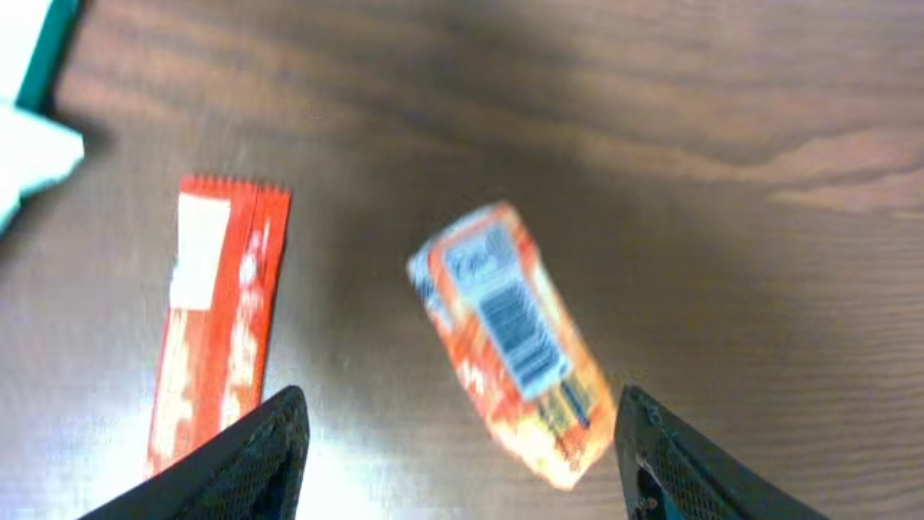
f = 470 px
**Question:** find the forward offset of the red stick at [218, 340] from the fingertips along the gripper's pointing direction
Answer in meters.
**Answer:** About 0.054 meters

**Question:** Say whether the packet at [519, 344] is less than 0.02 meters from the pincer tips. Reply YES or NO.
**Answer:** NO

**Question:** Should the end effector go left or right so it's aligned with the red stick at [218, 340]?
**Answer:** Left

